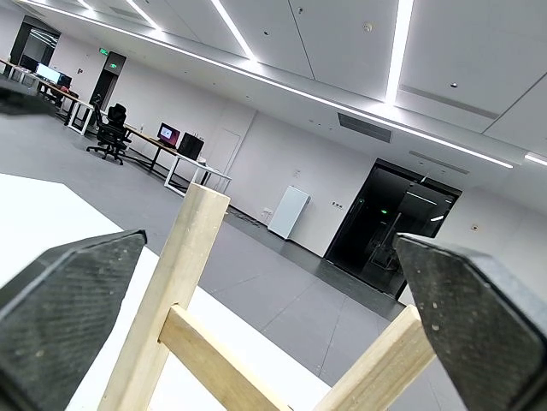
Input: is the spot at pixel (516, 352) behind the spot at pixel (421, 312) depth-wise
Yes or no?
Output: No.
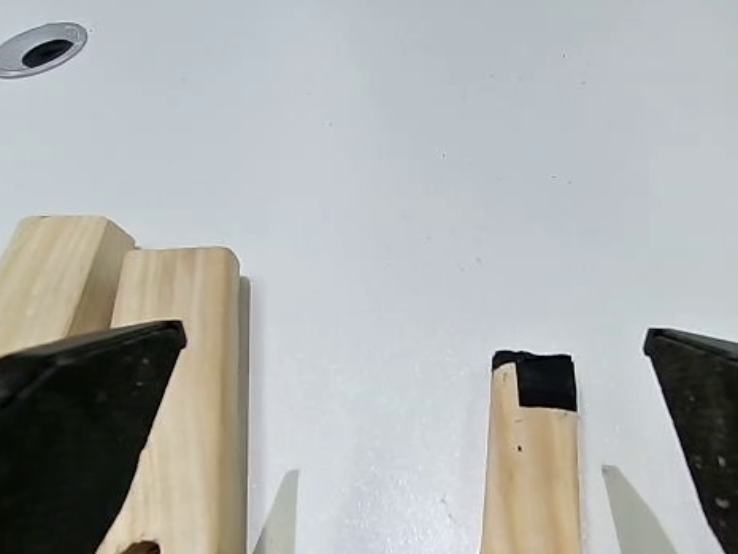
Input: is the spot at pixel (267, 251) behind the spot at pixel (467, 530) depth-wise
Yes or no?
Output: Yes.
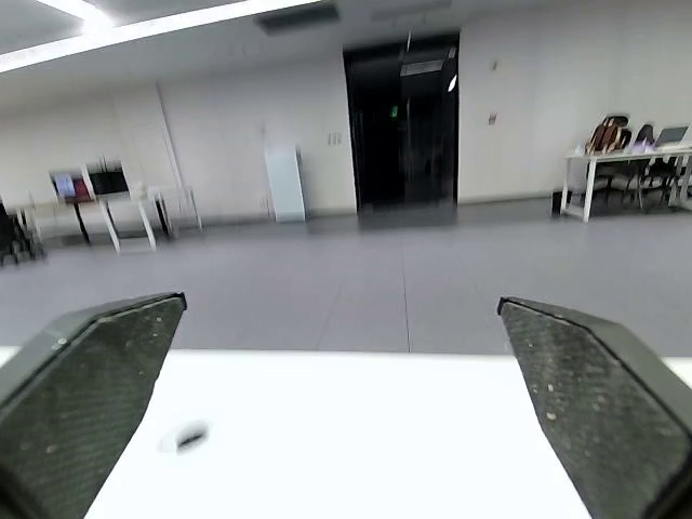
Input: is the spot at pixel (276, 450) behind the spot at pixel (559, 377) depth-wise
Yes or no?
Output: Yes.
